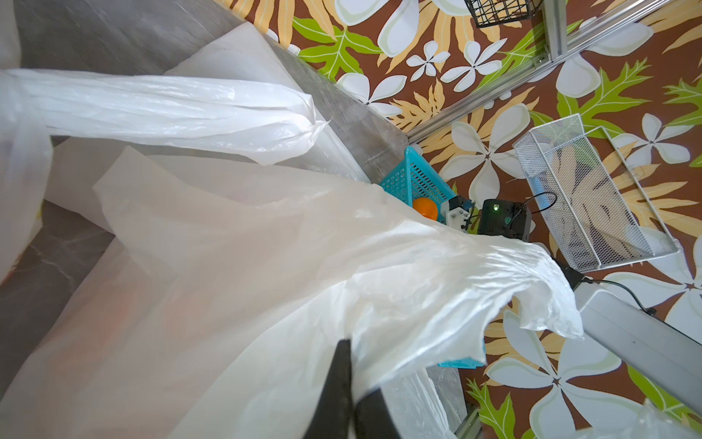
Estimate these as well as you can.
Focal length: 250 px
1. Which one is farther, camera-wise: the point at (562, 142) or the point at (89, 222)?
the point at (562, 142)
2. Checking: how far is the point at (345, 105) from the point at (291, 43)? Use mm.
151 mm
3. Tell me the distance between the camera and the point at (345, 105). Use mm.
549 mm
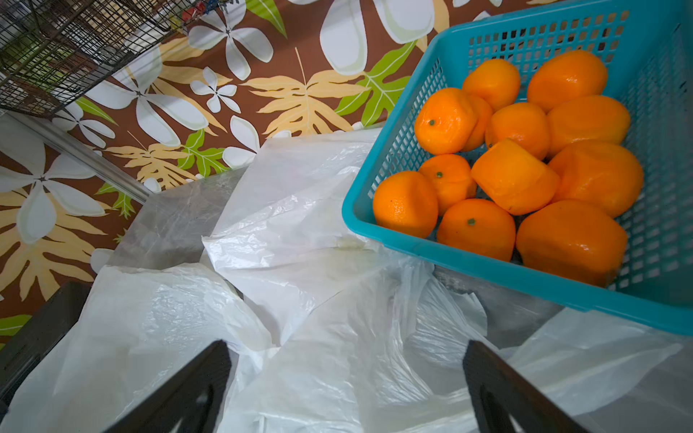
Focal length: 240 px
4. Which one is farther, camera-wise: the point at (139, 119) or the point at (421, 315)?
the point at (139, 119)
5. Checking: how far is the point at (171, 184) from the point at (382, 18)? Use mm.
746 mm
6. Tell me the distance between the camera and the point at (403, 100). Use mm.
320 mm
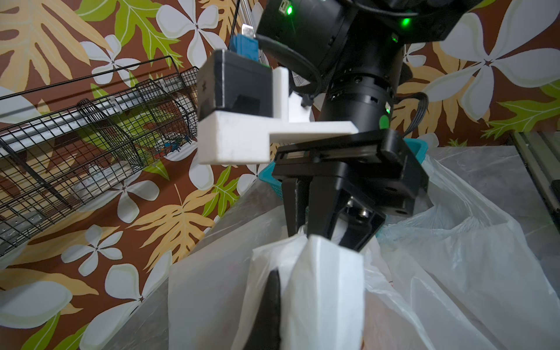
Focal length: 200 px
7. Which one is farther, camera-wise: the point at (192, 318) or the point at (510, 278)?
the point at (192, 318)
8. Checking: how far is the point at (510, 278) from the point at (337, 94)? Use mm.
294 mm
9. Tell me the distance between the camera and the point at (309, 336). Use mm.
60 mm
